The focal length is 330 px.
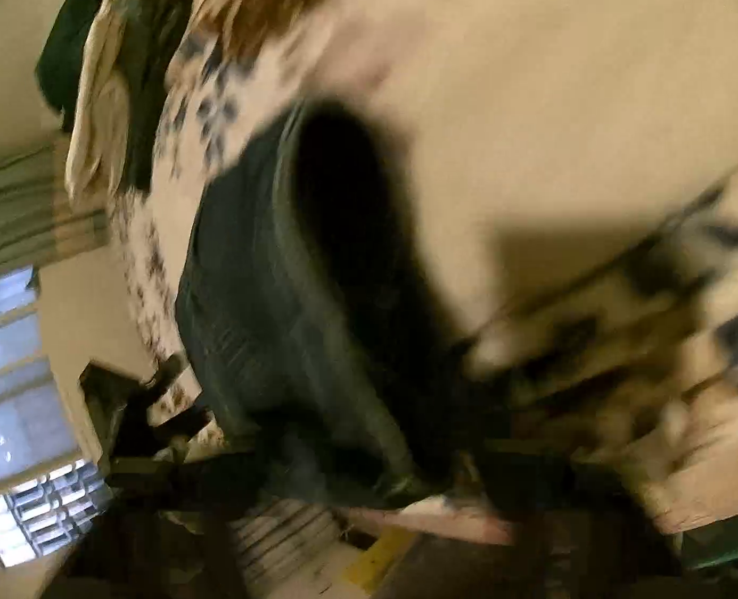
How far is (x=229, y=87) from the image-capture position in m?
0.19

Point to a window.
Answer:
[7,389]

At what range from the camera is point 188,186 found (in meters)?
0.29

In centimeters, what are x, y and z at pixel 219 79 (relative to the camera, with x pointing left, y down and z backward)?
(11.9, -17.5, -19.7)

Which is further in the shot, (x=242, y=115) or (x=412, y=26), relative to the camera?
(x=242, y=115)

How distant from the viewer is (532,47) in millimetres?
73

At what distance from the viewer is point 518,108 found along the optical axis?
0.282 ft

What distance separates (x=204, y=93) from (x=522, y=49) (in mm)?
263

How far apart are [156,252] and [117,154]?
20.9 centimetres

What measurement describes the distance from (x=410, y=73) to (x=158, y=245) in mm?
516

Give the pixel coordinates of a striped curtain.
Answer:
[7, 214]

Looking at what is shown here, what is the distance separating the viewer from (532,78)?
0.08 meters

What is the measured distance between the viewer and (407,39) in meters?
0.10

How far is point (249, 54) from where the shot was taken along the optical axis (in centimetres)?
16.4

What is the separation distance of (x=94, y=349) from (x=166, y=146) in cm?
153.9

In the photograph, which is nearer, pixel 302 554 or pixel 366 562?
pixel 366 562

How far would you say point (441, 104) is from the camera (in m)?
0.10

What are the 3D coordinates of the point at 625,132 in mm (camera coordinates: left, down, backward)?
(-75, -49, -64)

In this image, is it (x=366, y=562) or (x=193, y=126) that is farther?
(x=366, y=562)
